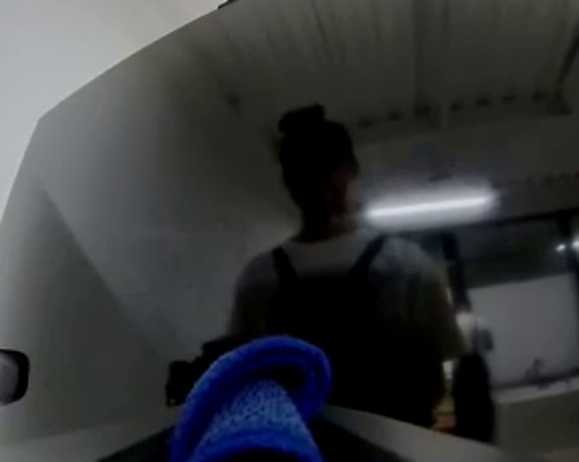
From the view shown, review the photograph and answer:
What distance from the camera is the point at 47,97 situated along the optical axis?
0.633 meters

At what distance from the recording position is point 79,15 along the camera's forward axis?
0.757 m

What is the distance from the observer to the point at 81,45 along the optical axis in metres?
0.762

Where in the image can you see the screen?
[513,122]

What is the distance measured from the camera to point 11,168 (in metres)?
0.519

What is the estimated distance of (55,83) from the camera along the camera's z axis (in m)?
0.662

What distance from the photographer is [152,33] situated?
1161 millimetres

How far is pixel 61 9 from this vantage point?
68.4cm

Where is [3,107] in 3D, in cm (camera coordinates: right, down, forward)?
(-66.6, -29.9, 50.7)

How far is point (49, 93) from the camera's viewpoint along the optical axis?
64.1cm
